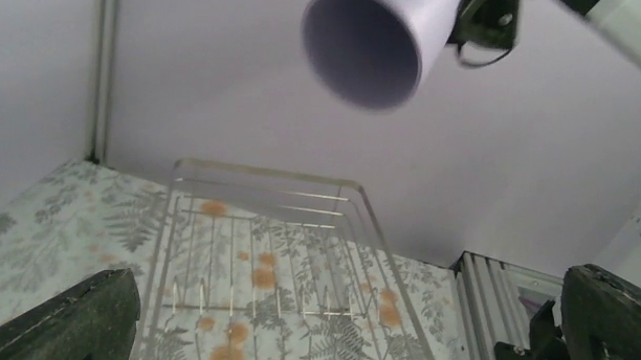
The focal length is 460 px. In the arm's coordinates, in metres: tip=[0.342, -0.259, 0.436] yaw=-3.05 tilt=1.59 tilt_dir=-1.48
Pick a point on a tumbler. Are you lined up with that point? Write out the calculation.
Tumbler: at (377, 30)
Where the gripper would land, going straight down: below the picture
Gap right in the picture ≈ 0.019 m
Gap up in the picture ≈ 0.222 m
Picture right, in the arm's axes = (cos(yaw), sin(yaw)) = (cos(-3.05), sin(-3.05)) = (-0.996, -0.091)
Picture up, in the arm's axes = (-sin(yaw), cos(yaw)) = (0.091, -0.996)
Move = gap right · picture right + gap up · picture up = 0.019 · (-0.996, -0.091) + 0.222 · (0.091, -0.996) = (0.001, -0.223) m
Goal = tip + move = (0.342, -0.259) + (0.001, -0.223) = (0.343, -0.482) m
Length of the move = √(0.001² + (-0.223)²) = 0.223 m
Lined up (within 0.02 m)? 0.223 ≥ 0.02, so no
